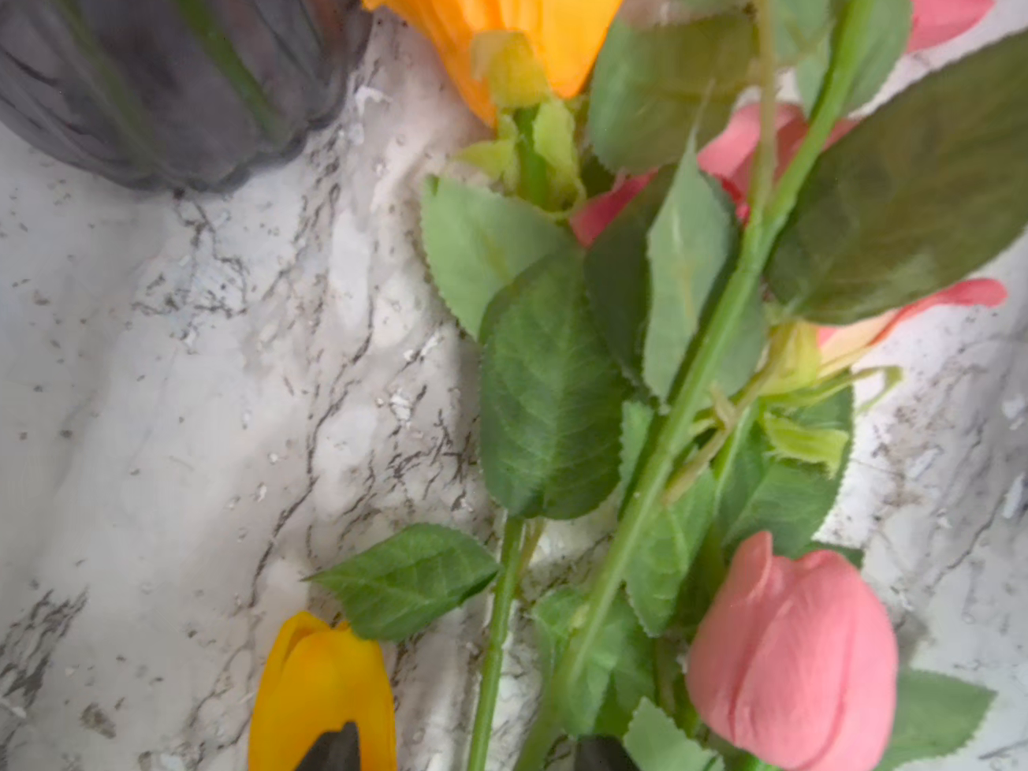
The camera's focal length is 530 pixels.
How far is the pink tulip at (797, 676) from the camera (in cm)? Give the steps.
Real span ≈ 3.9 cm
Edge pixels: (758, 756), (852, 566)
Apparent span = √((852 - 758)² + (756 - 566)²) = 212 px
Distance from the camera = focal length × real span / apparent span = 530 × 3.9 / 212 = 9.8 cm
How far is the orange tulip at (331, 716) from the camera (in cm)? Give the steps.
Real span ≈ 3.2 cm
Edge pixels: (254, 708), (394, 723)
Apparent span = √((394 - 254)² + (723 - 708)²) = 141 px
Distance from the camera = focal length × real span / apparent span = 530 × 3.2 / 141 = 12.0 cm
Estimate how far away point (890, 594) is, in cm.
14.5
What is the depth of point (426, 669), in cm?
14.4
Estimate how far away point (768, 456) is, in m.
0.122
